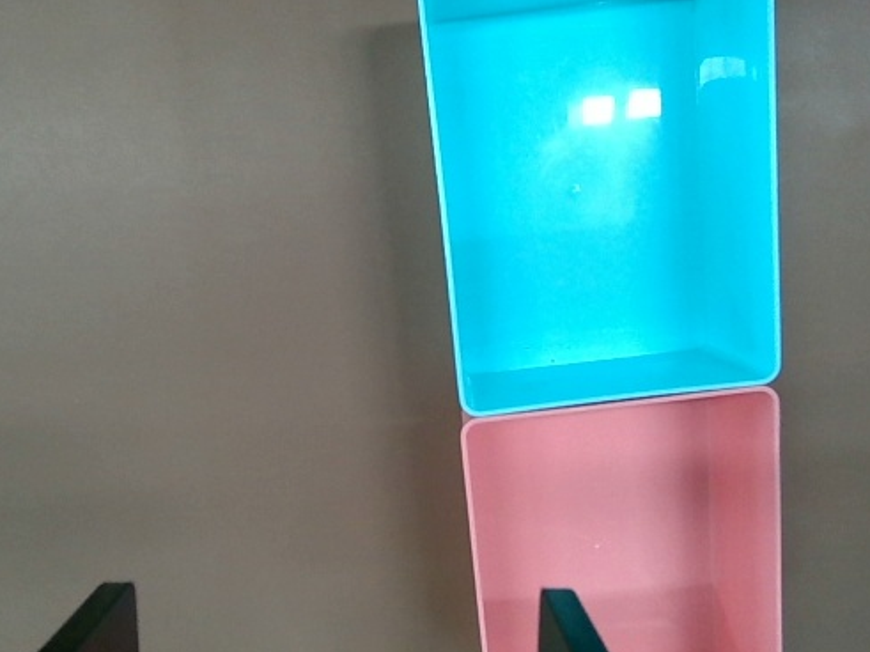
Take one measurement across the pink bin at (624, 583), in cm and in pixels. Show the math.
Physical span ≈ 25.9 cm
Edges: (478, 599), (779, 566)
Span in the image = √((779 − 478)² + (599 − 566)²) = 303 px
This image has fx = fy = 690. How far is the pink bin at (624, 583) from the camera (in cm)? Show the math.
Distance = focal length × physical span / span in the image = 690 × 25.9 / 303 = 59.0 cm
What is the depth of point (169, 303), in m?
0.60
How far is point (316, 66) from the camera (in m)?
0.57
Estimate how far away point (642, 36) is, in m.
0.56
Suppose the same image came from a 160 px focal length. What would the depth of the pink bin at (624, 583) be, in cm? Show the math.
Distance = focal length × physical span / span in the image = 160 × 25.9 / 303 = 13.7 cm
